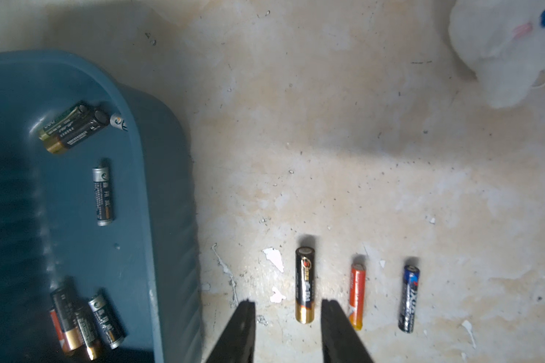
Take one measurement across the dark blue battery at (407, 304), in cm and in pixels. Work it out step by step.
Physical size ≈ 4.5 cm
Edge pixels: (405, 332), (412, 265)
Size in the image = √((412 − 405)² + (332 − 265)²) = 67 px
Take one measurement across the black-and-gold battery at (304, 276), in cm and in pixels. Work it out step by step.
Physical size ≈ 5.1 cm
Edge pixels: (304, 323), (305, 246)
Size in the image = √((305 − 304)² + (323 − 246)²) = 77 px
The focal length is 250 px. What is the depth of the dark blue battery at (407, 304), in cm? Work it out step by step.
Depth = focal length × physical size ÷ size in the image = 250 × 4.5 ÷ 67 = 16.8 cm
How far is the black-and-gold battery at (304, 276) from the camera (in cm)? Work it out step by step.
Depth = focal length × physical size ÷ size in the image = 250 × 5.1 ÷ 77 = 16.6 cm
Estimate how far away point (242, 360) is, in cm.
7.6
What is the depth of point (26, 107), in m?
0.182
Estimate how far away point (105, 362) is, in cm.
21.2
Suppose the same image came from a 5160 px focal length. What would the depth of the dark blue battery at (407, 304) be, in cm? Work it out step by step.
Depth = focal length × physical size ÷ size in the image = 5160 × 4.5 ÷ 67 = 346.6 cm
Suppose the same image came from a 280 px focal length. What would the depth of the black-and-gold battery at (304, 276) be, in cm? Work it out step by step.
Depth = focal length × physical size ÷ size in the image = 280 × 5.1 ÷ 77 = 18.5 cm
